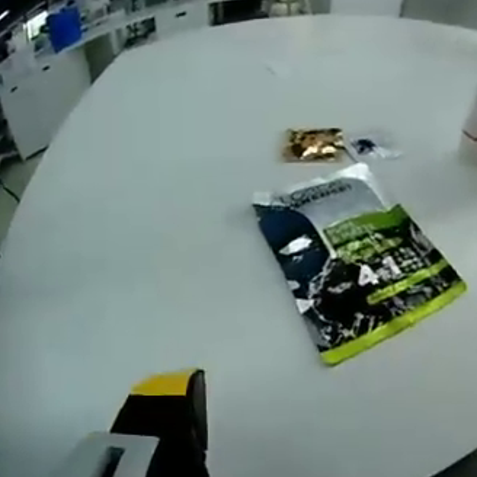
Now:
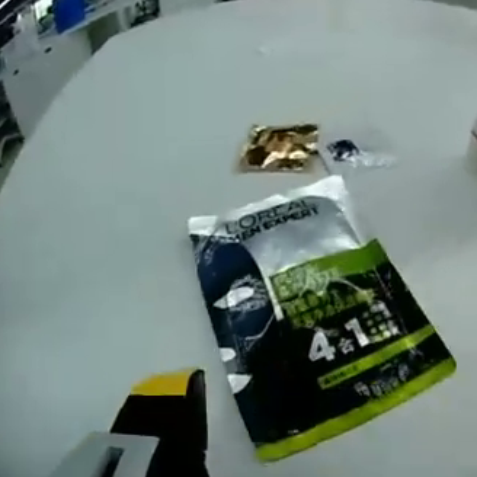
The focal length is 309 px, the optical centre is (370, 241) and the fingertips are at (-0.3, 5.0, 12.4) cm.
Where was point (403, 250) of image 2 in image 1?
[418, 213]
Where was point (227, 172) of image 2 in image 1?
[271, 162]
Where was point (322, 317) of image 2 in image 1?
[365, 256]
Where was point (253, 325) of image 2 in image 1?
[313, 262]
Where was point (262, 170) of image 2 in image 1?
[301, 161]
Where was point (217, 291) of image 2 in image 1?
[281, 242]
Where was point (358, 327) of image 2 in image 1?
[392, 262]
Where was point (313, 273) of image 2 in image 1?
[355, 226]
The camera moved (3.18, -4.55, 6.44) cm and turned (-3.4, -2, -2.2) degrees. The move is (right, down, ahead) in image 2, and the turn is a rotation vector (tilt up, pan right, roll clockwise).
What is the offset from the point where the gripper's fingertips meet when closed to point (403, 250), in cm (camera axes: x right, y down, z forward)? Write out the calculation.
Match in image 1: (418, 213)
Lens distortion: small
Without the rotation = (418, 213) rotated by (3.4, 2, 2.2) degrees = (431, 196)
Shift in y = 196 - 250 = -54 px
Pixels from centre = 196 - 241 = -45 px
Depth = (focal length * move down - pixels from centre * move ahead) / shift = (309 * (-4.55) - (-45) * 6.44) / (-54) = (-1405.95 - (-289.8)) / (-54) = -1116.15 / (-54) = 20.7 cm
Right of the camera = (x - centre x) * depth / focal length = (403 - 370) * 20.7 / 309 = 2.2 cm
Down from the camera = (y - centre y) * depth / focal length = (250 - 241) * 20.7 / 309 = 0.6 cm
From the fingertips = (right, down, depth) - fingertips = (2.2, 0.6, 20.7) - (-0.3, 5.0, 12.4) = (2.5, -4.4, 8.3) cm
Between the fingers? no
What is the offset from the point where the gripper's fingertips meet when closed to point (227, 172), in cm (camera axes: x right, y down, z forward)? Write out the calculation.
Match in image 1: (271, 162)
Lens distortion: too large to triangulate
Depth by eye: about 22.8 cm
Right of the camera: about -11.7 cm
Down from the camera: about -5.6 cm
From the fingertips = (right, down, depth) - fingertips = (-11.7, -5.6, 22.8) - (-0.3, 5.0, 12.4) = (-11.4, -10.6, 10.4) cm
Between the fingers? no
